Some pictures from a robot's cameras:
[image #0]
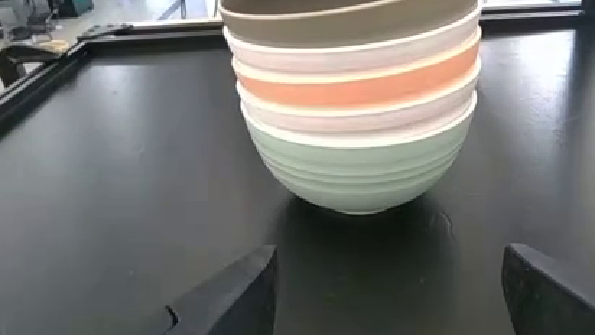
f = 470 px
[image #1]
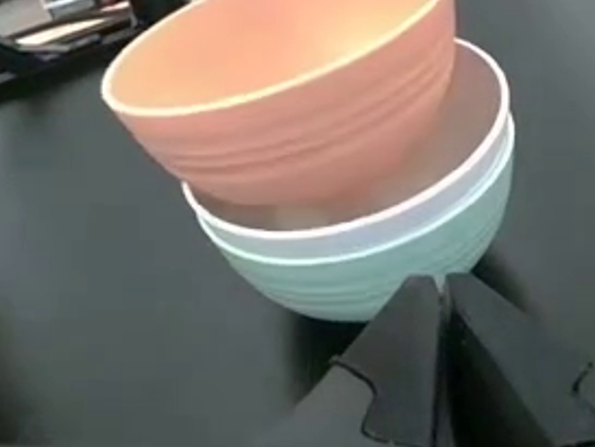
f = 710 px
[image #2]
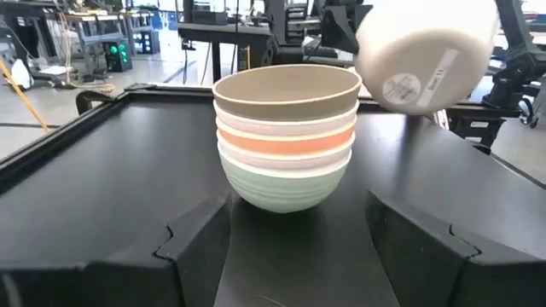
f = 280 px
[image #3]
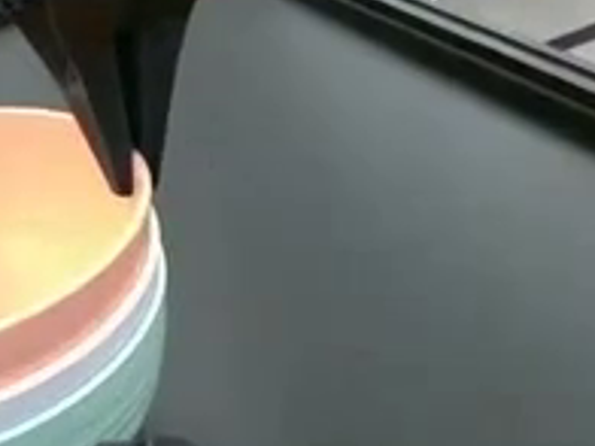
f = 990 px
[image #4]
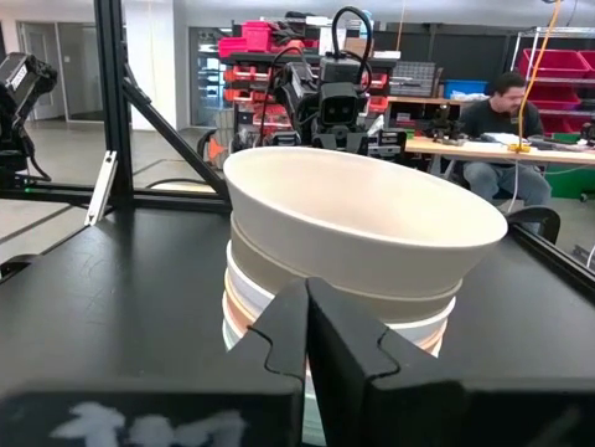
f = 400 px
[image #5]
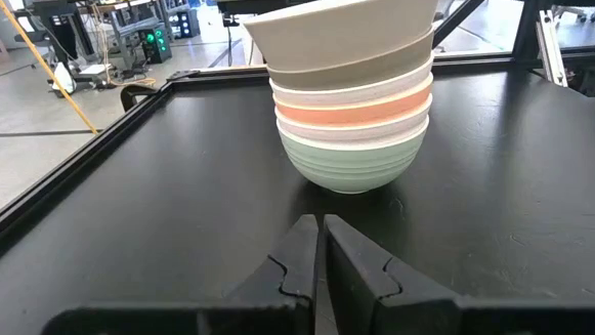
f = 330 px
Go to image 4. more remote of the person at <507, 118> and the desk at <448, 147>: The person.
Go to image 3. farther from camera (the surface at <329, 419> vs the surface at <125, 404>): The surface at <329, 419>.
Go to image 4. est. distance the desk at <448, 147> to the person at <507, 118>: 61.9 centimetres.
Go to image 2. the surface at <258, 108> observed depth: 22.2 centimetres.
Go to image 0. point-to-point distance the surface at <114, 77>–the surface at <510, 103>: 45.8 centimetres.
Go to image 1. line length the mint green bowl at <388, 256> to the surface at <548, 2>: 35.6 centimetres.
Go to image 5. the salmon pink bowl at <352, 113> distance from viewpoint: 25.3 centimetres.
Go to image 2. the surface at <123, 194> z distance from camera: 33.6 centimetres.
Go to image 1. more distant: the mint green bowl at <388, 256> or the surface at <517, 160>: The surface at <517, 160>.
